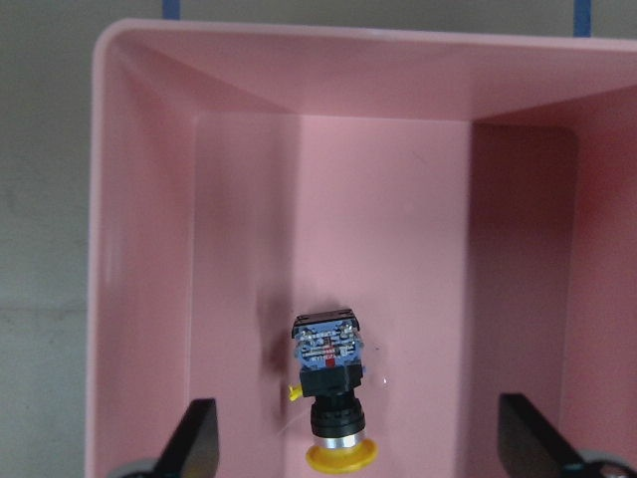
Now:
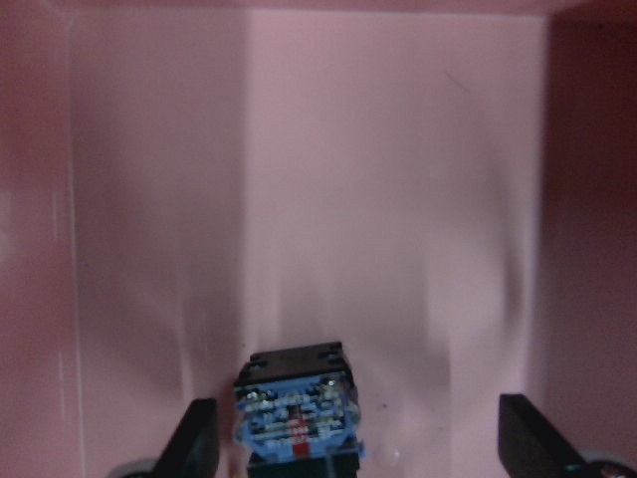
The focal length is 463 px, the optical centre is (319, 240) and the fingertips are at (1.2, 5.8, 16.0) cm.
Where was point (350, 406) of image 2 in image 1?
[358, 338]
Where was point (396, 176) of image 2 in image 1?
[384, 211]
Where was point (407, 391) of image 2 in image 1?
[390, 340]
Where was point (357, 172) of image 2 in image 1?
[362, 208]
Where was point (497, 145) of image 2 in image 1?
[442, 193]
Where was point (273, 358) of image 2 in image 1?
[312, 316]
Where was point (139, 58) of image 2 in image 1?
[237, 140]
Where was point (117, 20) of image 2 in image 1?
[224, 118]
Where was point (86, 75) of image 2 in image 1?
[205, 148]
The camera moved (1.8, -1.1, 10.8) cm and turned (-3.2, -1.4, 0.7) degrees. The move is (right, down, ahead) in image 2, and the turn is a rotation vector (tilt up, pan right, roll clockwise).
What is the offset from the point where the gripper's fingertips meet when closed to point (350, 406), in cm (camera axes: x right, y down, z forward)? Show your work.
Match in image 1: (358, 338)
Lens distortion: small
Corrected for the turn = (358, 338) rotated by (3.2, 1.4, -0.7) degrees = (370, 311)
Shift in y = 311 - 406 = -95 px
Pixels from centre = 311 - 240 = 71 px
Depth = (focal length * move down - pixels from centre * move ahead) / shift = (463 * (-1.1) - 71 * 10.8) / (-95) = (-509.3 - 766.8) / (-95) = -1276.1 / (-95) = 13.4 cm
Right of the camera = (x - centre x) * depth / focal length = (350 - 319) * 13.4 / 463 = 0.9 cm
Down from the camera = (y - centre y) * depth / focal length = (406 - 240) * 13.4 / 463 = 4.8 cm
Offset = (right, down, depth) - fingertips = (0.9, 4.8, 13.4) - (1.2, 5.8, 16.0) = (-0.3, -1.0, -2.6) cm
If I closed now, would that point be between the fingertips? maybe
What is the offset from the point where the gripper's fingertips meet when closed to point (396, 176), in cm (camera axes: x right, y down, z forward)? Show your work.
Match in image 1: (384, 211)
Lens distortion: small
Corrected for the turn = (384, 211) rotated by (3.2, 1.4, -0.7) degrees = (395, 184)
Shift in y = 184 - 176 = 8 px, too small to triangulate
Depth by eye ~ 15.4 cm
Right of the camera = (x - centre x) * depth / focal length = (396 - 319) * 15.4 / 463 = 2.6 cm
Down from the camera = (y - centre y) * depth / focal length = (176 - 240) * 15.4 / 463 = -2.1 cm
Offset = (right, down, depth) - fingertips = (2.6, -2.1, 15.4) - (1.2, 5.8, 16.0) = (1.4, -7.9, -0.6) cm
If I closed now, would that point be between the fingertips? no
